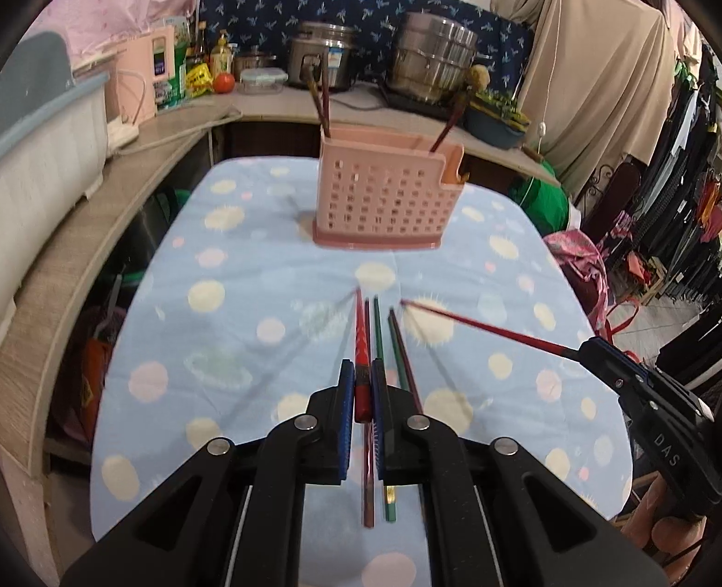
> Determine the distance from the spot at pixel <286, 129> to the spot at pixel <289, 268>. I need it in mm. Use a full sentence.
The segment joining the spot at pixel <286, 129> and the spot at pixel <289, 268> has a length of 606 mm.
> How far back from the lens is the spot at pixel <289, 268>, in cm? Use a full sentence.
Along the camera's viewing axis, the spot at pixel <289, 268> is 33.6 cm out.
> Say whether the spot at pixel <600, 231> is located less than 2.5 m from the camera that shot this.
yes
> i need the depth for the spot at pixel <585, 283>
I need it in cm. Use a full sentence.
From the viewpoint of this photo, the spot at pixel <585, 283> is 94.1 cm away.
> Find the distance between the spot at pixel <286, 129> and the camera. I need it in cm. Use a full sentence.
The spot at pixel <286, 129> has a depth from the camera of 71.8 cm.
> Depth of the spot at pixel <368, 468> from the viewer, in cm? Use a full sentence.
The depth of the spot at pixel <368, 468> is 21.4 cm.
